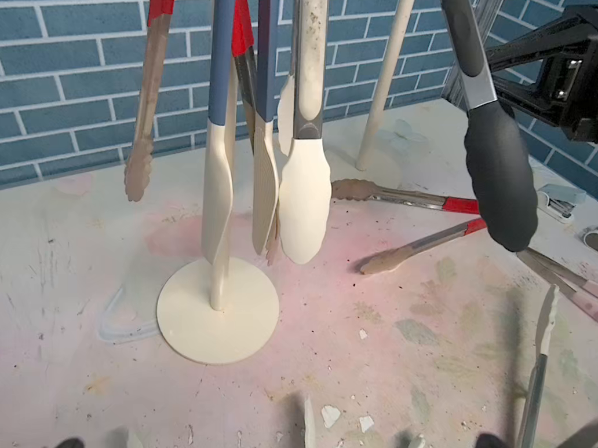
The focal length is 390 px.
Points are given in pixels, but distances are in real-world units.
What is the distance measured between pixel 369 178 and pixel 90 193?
0.428 m

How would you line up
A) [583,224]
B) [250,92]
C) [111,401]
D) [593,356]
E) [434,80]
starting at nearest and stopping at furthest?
[250,92], [111,401], [593,356], [583,224], [434,80]

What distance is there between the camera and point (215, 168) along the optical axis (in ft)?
0.854

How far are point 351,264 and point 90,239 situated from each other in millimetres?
338

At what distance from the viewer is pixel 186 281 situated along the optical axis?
0.457 m

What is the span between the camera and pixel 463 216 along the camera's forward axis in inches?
24.69

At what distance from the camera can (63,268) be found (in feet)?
1.472

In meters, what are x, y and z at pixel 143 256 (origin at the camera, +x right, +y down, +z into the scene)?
(-0.197, 0.038, 0.476)

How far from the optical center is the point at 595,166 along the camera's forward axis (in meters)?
0.775

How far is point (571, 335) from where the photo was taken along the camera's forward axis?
0.504m

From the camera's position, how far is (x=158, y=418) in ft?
1.167

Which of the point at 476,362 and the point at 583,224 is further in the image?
the point at 583,224

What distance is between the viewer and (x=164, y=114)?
629 mm

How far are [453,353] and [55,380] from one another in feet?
1.376

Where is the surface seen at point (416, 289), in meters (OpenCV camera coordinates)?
(0.149, 0.080, 0.510)

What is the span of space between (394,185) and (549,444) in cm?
37.3

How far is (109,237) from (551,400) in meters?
0.544

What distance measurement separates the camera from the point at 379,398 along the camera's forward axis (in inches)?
15.94

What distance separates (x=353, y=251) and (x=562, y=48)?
320 millimetres

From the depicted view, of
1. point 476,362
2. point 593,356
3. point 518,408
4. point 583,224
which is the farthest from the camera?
point 583,224

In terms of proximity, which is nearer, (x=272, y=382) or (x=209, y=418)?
(x=209, y=418)

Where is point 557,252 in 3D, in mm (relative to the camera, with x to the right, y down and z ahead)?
(385, 41, 607)

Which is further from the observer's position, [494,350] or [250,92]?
[494,350]
